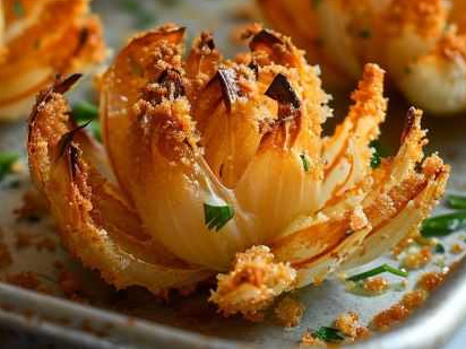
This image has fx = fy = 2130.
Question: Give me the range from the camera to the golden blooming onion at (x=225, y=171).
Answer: 0.499m from the camera.

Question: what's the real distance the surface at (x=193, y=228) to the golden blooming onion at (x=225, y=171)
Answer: Straight line: 0.016m.

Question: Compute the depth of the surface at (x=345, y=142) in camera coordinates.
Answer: Maybe 0.510m.

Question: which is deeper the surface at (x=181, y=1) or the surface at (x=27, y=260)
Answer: The surface at (x=181, y=1), it's more distant.

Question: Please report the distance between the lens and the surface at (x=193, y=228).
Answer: About 0.493m.

